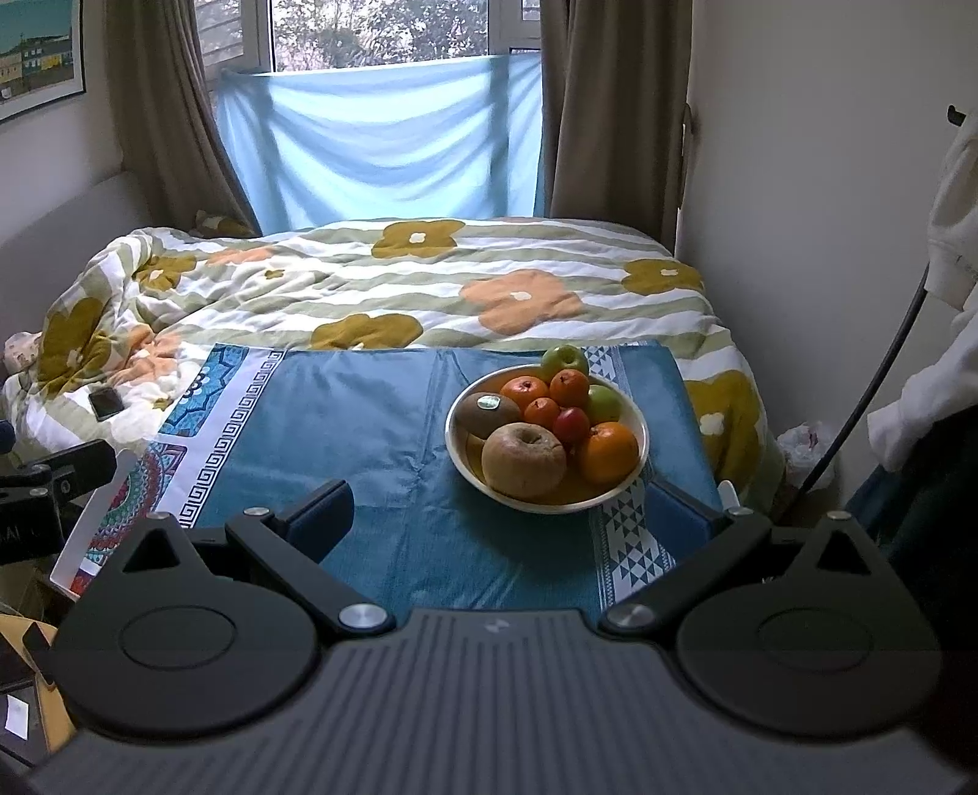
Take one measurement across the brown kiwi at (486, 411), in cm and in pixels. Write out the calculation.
Physical size ≈ 5.4 cm
Edge pixels: (461, 425), (511, 399)
Apparent size = √((511 - 461)² + (425 - 399)²) = 56 px
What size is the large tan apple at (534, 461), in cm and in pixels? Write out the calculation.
Physical size ≈ 7.1 cm
Edge pixels: (481, 461), (566, 461)
Apparent size = 566 - 481 = 85 px
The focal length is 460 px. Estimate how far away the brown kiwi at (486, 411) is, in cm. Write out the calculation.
Distance from the camera = focal length × physical size / apparent size = 460 × 5.4 / 56 = 44.4 cm
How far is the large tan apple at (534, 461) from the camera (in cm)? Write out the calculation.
Distance from the camera = focal length × physical size / apparent size = 460 × 7.1 / 85 = 38.4 cm
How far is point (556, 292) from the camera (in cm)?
109.3
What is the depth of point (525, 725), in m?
0.038
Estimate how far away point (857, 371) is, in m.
0.695
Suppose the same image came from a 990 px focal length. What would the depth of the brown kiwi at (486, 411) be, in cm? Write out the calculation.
Distance from the camera = focal length × physical size / apparent size = 990 × 5.4 / 56 = 95.5 cm
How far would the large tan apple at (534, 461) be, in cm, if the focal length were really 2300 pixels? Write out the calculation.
Distance from the camera = focal length × physical size / apparent size = 2300 × 7.1 / 85 = 192.1 cm
